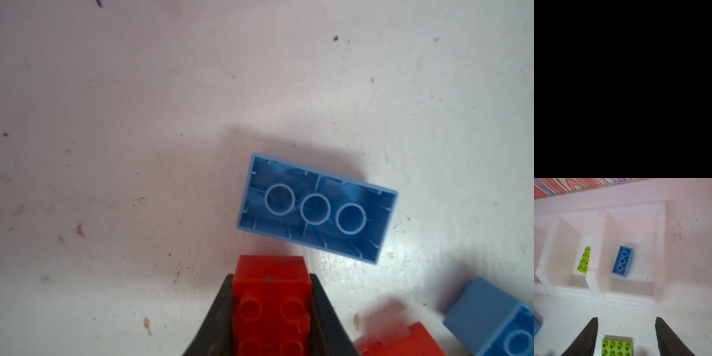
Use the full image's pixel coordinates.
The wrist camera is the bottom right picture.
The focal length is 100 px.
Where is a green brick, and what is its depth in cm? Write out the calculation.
Position in the image: (617, 346)
Edges: (601, 347), (631, 347)
Apparent size = 631 - 601 = 30 px
Actual size ≈ 6.2 cm
Depth = focal length * actual size / apparent size = 100 * 6.2 / 30 = 20.7 cm
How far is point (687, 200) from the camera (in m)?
0.254
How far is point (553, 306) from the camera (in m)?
0.270
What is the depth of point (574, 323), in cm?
24.5
